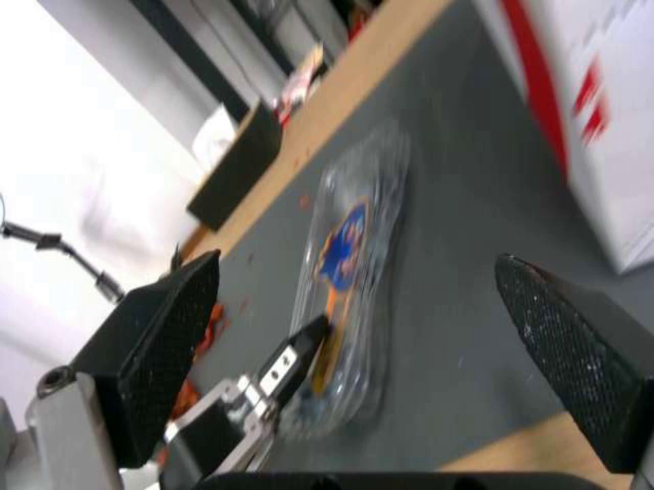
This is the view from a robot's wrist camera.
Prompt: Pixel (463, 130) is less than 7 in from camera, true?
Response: nope

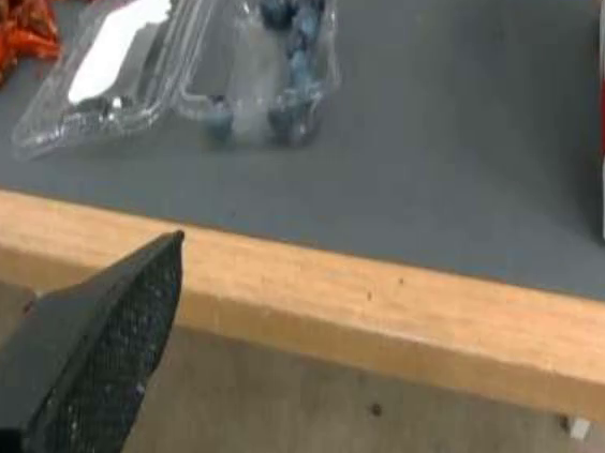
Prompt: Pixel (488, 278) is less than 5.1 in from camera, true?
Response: nope

